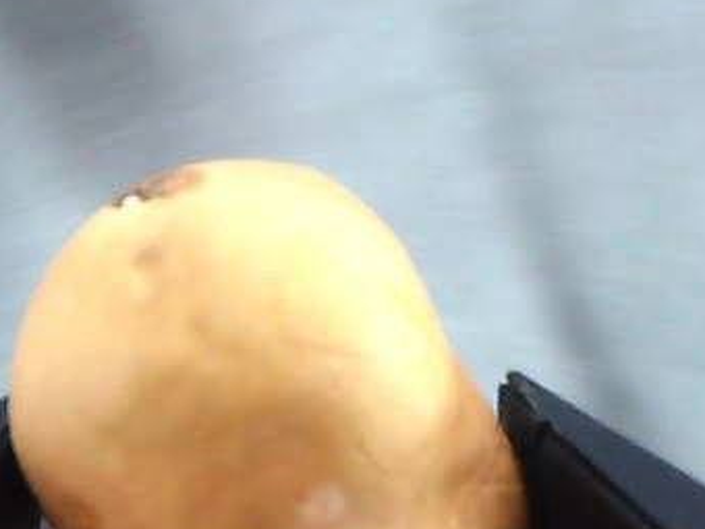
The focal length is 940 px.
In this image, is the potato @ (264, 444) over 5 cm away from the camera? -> yes
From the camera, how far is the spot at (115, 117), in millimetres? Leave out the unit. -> 320
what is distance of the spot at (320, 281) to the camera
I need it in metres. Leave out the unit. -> 0.098
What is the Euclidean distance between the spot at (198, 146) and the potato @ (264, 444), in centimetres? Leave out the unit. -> 24.9
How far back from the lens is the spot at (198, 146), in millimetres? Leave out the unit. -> 330
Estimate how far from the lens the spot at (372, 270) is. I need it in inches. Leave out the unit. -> 4.0
